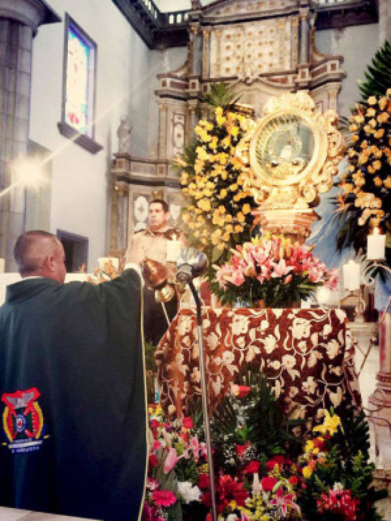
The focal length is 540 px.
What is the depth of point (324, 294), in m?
2.924
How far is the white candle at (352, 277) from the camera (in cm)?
298.8
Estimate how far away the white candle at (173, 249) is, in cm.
318.8
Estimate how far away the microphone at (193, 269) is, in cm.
191.3
